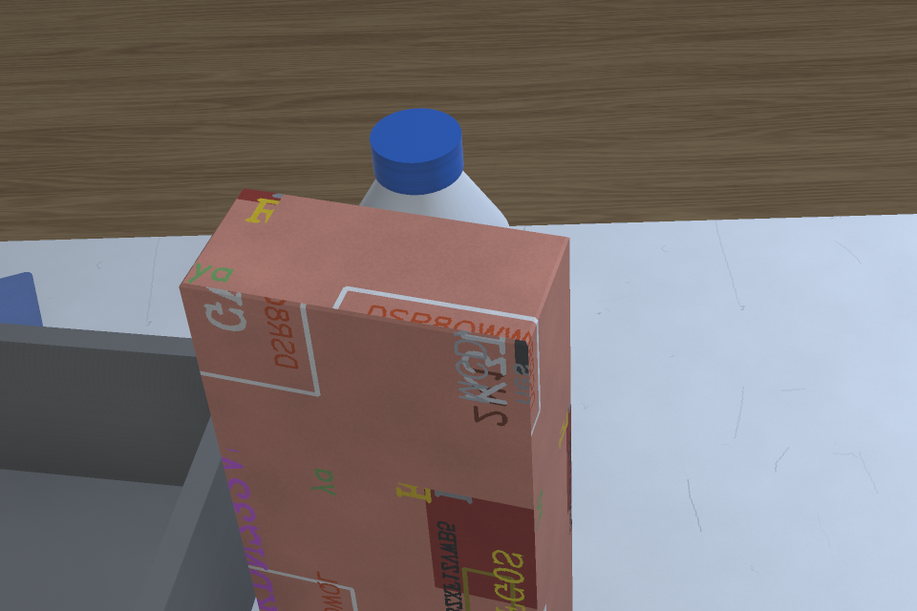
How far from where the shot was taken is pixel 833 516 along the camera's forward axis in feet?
1.782

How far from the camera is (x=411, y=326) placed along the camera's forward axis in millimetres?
366

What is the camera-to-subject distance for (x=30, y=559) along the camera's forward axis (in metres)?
0.546

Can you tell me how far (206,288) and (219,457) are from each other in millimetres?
115

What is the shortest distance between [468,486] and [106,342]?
180 millimetres

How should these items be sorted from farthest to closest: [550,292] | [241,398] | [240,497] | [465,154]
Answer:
[465,154]
[240,497]
[241,398]
[550,292]

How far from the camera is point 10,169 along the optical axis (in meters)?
1.875

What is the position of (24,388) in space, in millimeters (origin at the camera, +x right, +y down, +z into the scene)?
(-159, 30, 544)

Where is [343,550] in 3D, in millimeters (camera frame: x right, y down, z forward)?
(-34, 73, 440)

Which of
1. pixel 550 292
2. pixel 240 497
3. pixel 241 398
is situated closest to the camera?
pixel 550 292

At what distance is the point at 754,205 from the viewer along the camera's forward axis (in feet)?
5.704

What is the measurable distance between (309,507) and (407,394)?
0.216 ft

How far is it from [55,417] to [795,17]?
1656 millimetres

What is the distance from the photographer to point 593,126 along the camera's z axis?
1872 millimetres

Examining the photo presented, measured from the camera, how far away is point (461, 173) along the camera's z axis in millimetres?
495

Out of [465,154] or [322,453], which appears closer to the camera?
[322,453]

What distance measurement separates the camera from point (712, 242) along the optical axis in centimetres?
65.9

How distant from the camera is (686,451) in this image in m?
0.571

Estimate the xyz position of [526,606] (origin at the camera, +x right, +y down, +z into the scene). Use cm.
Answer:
(2.0, 8.8, 43.2)

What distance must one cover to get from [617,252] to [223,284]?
1.009 feet

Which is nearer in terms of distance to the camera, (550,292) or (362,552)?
(550,292)

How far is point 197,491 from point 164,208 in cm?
136.7

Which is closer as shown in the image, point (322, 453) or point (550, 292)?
point (550, 292)
